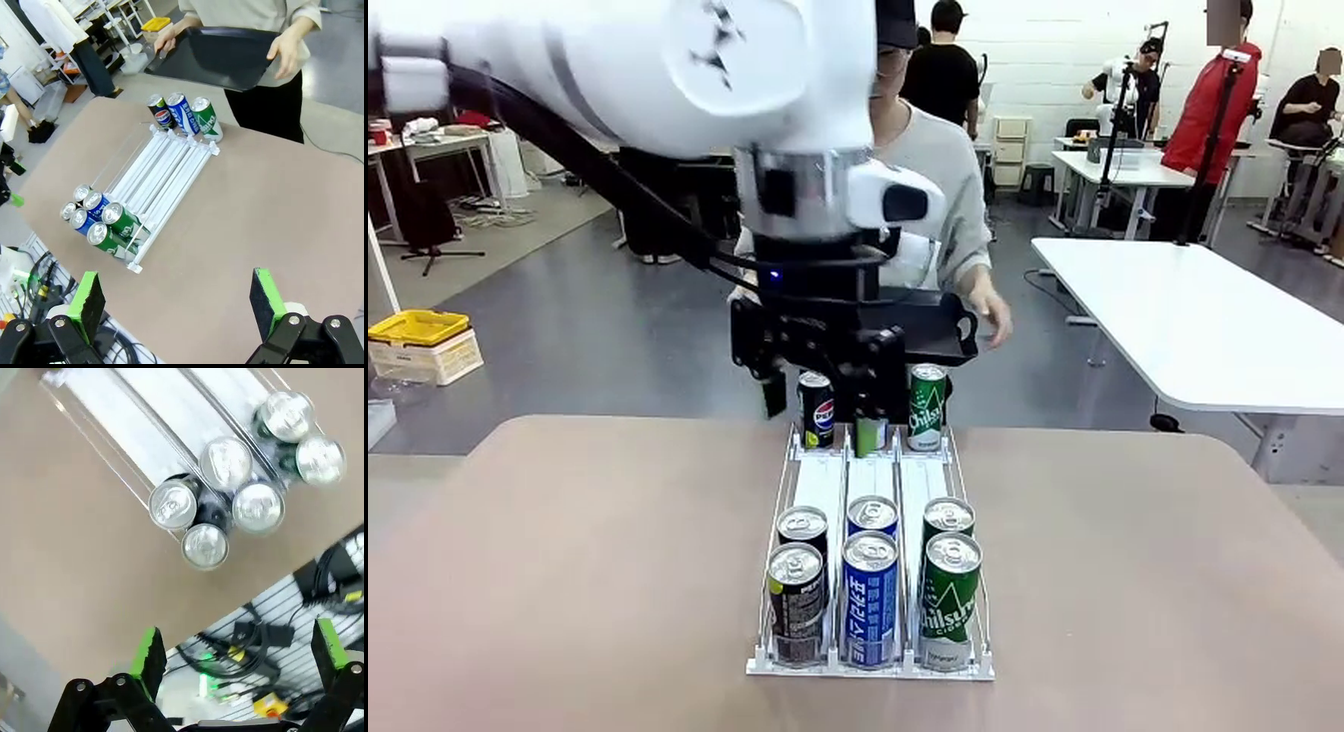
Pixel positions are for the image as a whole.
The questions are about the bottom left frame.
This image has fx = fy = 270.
How far is the near-end cans @ (225, 463) from where the picture was taken? Reply in plain English.
Answer: The near-end cans @ (225, 463) sits about 10 inches away.
Set the gripper width for the near-end cans @ (225, 463): how wide is it? Reply in plain English.
Answer: Roughly 2 inches.
